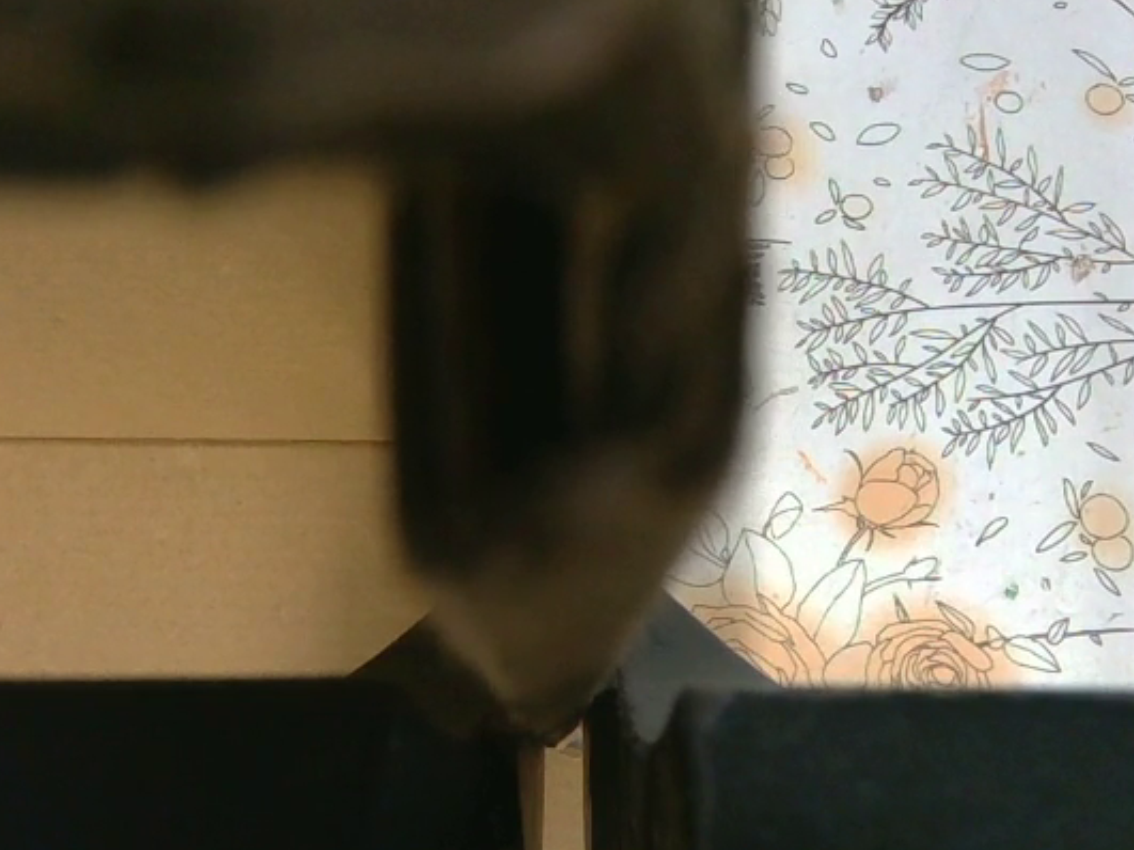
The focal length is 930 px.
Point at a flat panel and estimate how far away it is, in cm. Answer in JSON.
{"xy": [24, 406], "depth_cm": 19.7}
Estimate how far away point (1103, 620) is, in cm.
19.2
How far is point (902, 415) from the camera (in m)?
0.201
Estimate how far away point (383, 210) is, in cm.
20.5
